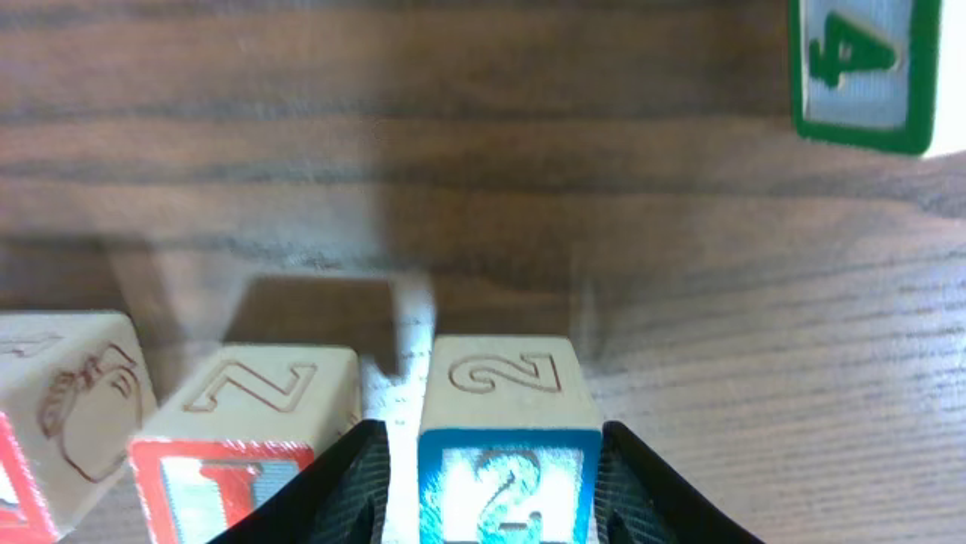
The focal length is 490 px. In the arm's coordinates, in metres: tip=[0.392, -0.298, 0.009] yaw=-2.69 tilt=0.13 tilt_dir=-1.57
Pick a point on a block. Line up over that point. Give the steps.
Block: pixel (510, 417)
Spot straight below the gripper: (481, 446)
Gap right in the picture: about 0.005 m
Gap up in the picture: about 0.017 m
Picture right, in the arm's axes = (cos(yaw), sin(yaw)) = (cos(-2.69), sin(-2.69)) = (-0.900, -0.436)
Picture up, in the arm's axes = (-sin(yaw), cos(yaw)) = (0.436, -0.900)
Move = gap right * picture right + gap up * picture up = 0.005 * (-0.900, -0.436) + 0.017 * (0.436, -0.900) = (0.003, -0.017) m
Target = tip + move = (0.392, -0.298) + (0.003, -0.017) = (0.395, -0.315) m
Length of the move = sqrt(0.003^2 + (-0.017)^2) = 0.017 m
Lined up before the move (within 0.02 m)? 0.017 < 0.02, so yes
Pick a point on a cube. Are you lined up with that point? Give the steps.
Cube: pixel (263, 408)
Spot straight below the gripper: (481, 446)
Gap right in the picture: about -0.037 m
Gap up in the picture: about 0.013 m
Picture right, in the arm's axes = (cos(yaw), sin(yaw)) = (cos(-2.69), sin(-2.69)) = (-0.900, -0.436)
Picture up, in the arm's axes = (-sin(yaw), cos(yaw)) = (0.436, -0.900)
Move = gap right * picture right + gap up * picture up = -0.037 * (-0.900, -0.436) + 0.013 * (0.436, -0.900) = (0.039, 0.004) m
Target = tip + move = (0.392, -0.298) + (0.039, 0.004) = (0.431, -0.294) m
Length of the move = sqrt(0.039^2 + 0.004^2) = 0.039 m
Lined up (within 0.02 m)? 0.039 >= 0.02, so no
